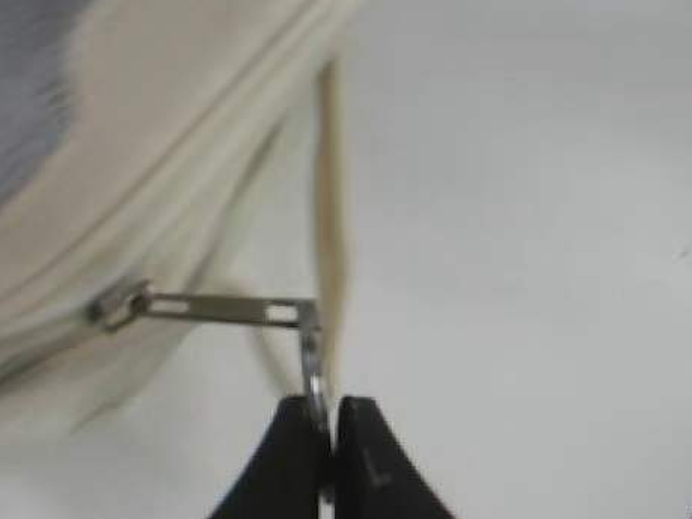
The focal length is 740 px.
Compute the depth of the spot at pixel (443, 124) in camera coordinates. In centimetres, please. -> approximately 30.5 cm
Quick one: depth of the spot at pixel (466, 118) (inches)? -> approximately 12.1 in
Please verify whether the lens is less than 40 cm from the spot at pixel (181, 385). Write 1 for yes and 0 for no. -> 1
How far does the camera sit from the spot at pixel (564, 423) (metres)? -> approximately 0.276 m
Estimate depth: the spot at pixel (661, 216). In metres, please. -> approximately 0.309 m
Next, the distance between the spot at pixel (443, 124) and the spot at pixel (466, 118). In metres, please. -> approximately 0.010 m
